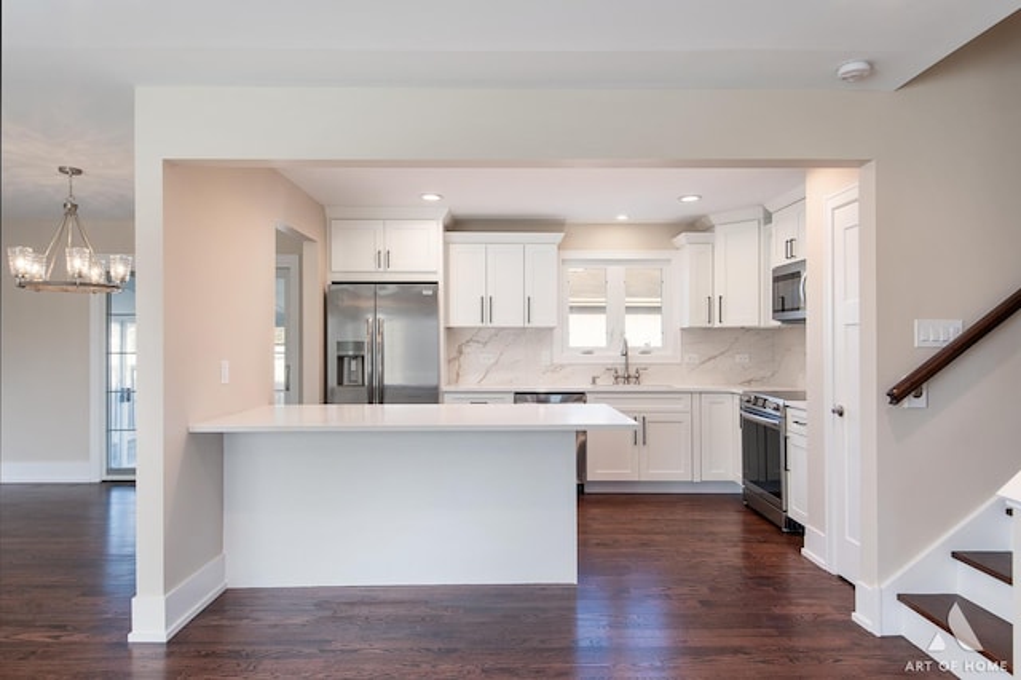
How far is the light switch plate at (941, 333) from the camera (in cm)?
264.5
